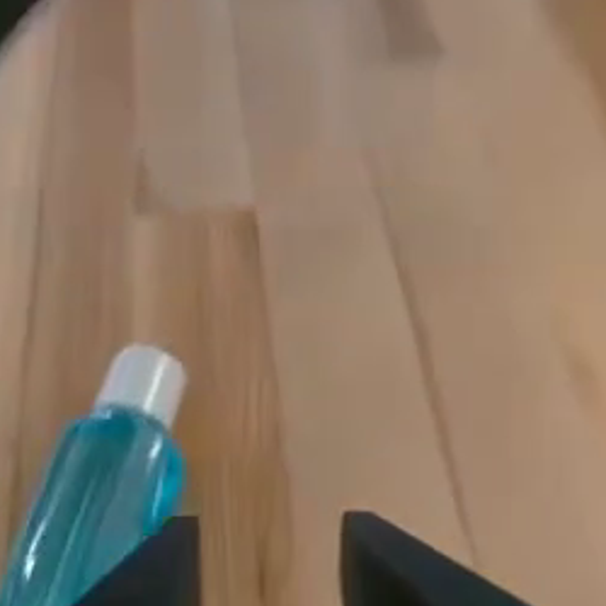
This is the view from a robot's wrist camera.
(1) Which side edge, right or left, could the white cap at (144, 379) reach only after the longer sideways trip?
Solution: right
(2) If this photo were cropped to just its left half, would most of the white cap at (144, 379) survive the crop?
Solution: yes
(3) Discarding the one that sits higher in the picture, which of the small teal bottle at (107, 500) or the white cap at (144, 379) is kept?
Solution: the small teal bottle
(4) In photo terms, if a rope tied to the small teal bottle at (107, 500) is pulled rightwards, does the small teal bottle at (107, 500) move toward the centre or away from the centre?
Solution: toward the centre
